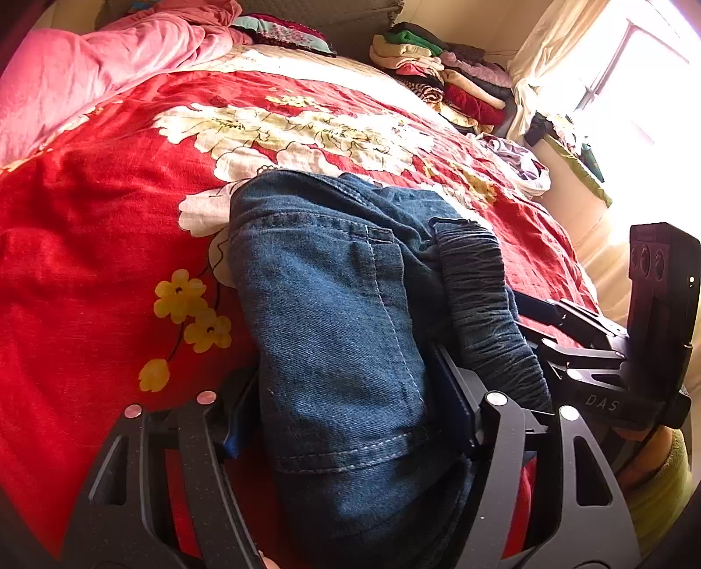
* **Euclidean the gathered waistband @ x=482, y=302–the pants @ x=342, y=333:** 68 millimetres
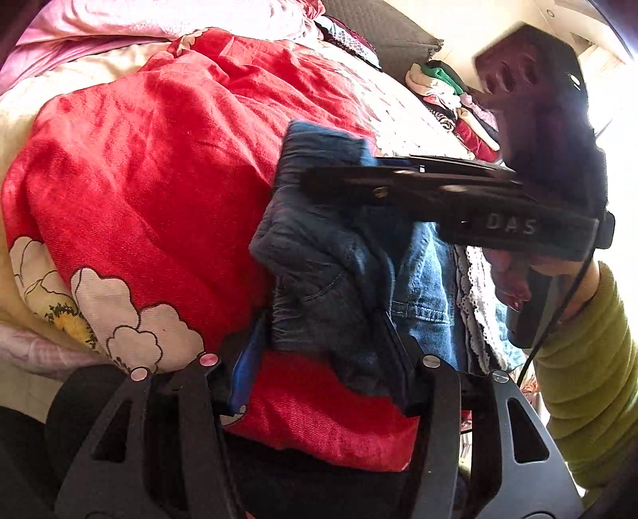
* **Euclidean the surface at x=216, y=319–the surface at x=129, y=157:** 105 millimetres
